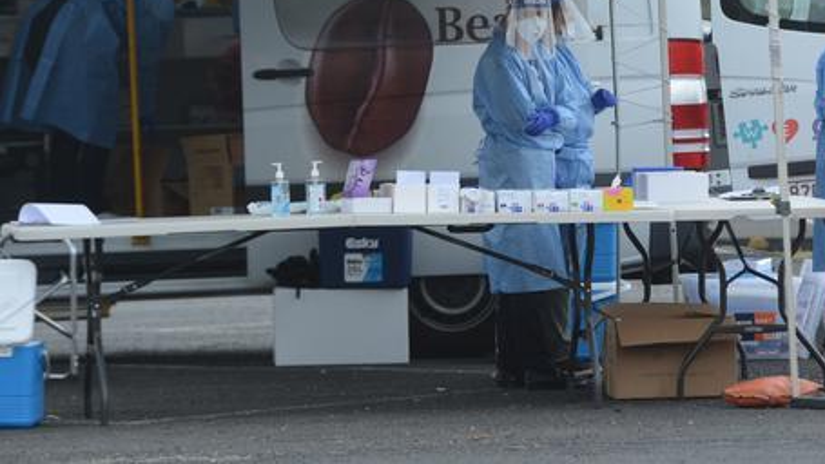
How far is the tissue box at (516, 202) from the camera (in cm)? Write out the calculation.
Edges: (495, 202), (532, 201)
True size ~ 14.6 cm
Apparent size = sqrt((532 - 495)**2 + (202 - 201)**2) = 37 px
Focal length ~ 4640 px
Distance from the camera = focal length * true size / apparent size = 4640 * 14.6 / 37 = 1830.9 cm
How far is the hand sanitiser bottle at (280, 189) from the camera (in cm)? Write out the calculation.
Edges: (280, 162), (280, 215)
True size ~ 21.3 cm
Apparent size = 215 - 162 = 53 px
Distance from the camera = focal length * true size / apparent size = 4640 * 21.3 / 53 = 1864.8 cm
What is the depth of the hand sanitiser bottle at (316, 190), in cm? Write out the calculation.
Edges: (315, 160), (316, 213)
True size ~ 21.7 cm
Apparent size = sqrt((316 - 315)**2 + (213 - 160)**2) = 53 px
Distance from the camera = focal length * true size / apparent size = 4640 * 21.7 / 53 = 1899.8 cm
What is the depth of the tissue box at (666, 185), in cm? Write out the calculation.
Edges: (634, 188), (709, 185)
True size ~ 31.0 cm
Apparent size = sqrt((709 - 634)**2 + (188 - 185)**2) = 75 px
Distance from the camera = focal length * true size / apparent size = 4640 * 31.0 / 75 = 1917.9 cm
